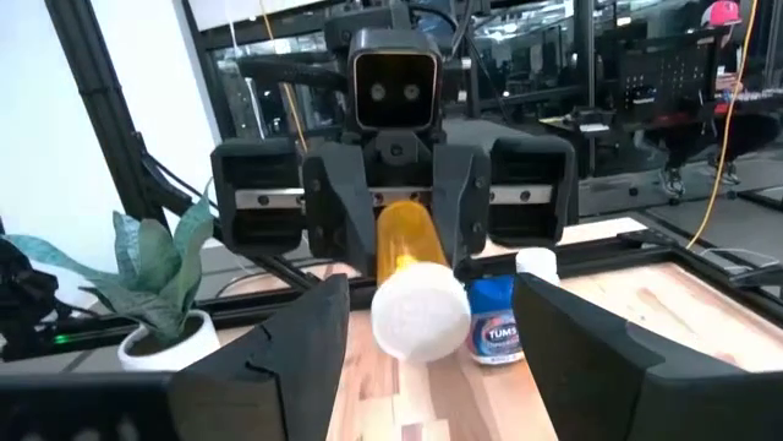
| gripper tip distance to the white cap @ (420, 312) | 8 mm. |
